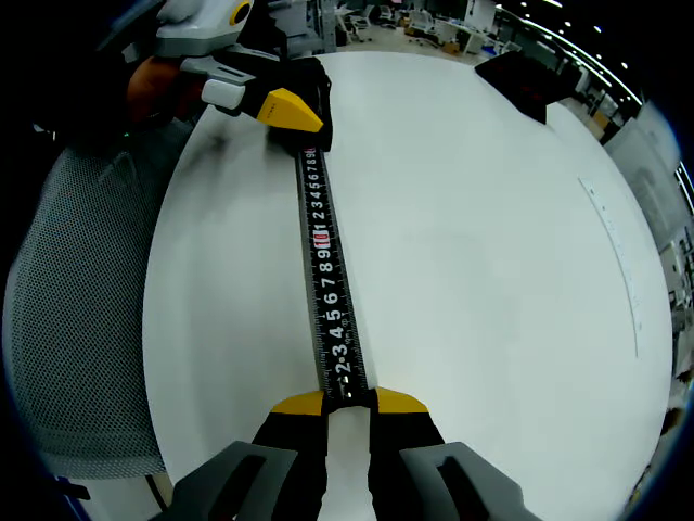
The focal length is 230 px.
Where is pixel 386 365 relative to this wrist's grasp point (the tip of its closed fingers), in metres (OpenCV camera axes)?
(0.018, -0.008, 0.004)

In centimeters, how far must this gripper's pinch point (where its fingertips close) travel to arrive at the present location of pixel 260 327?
6.8

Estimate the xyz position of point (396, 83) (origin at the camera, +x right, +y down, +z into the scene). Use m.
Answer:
(0.071, -0.288, 0.249)

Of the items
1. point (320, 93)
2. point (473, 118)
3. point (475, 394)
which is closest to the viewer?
point (475, 394)

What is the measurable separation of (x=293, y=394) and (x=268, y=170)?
180 mm

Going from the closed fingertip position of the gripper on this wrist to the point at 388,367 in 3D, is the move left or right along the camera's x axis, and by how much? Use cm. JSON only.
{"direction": "right", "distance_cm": 2.0}

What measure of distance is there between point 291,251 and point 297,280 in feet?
0.073

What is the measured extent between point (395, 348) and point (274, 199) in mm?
142

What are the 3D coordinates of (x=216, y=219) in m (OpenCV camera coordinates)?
(-0.111, -0.047, 0.166)

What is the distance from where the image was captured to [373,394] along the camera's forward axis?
0.101 m

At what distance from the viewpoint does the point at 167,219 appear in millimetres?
169

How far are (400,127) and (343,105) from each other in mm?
78

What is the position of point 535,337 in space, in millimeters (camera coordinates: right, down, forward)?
(145, 48, 131)

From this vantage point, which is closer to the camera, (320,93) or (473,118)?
(320,93)

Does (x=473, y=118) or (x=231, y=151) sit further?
(x=473, y=118)

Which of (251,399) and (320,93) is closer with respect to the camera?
(251,399)

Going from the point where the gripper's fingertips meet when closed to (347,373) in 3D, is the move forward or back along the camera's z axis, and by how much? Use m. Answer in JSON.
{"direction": "back", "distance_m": 0.019}

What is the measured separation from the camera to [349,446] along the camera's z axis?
11.1cm

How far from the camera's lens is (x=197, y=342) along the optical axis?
0.132 m

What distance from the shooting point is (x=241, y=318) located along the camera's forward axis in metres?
0.138

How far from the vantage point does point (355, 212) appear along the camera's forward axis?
0.165 metres

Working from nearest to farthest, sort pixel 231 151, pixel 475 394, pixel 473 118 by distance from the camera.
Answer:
pixel 475 394 < pixel 231 151 < pixel 473 118

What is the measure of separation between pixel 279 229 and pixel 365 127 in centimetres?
14.4

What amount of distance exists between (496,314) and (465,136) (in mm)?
202

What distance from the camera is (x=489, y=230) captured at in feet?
0.529

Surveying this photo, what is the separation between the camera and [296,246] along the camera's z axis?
15.6 centimetres

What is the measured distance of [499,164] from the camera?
0.626ft
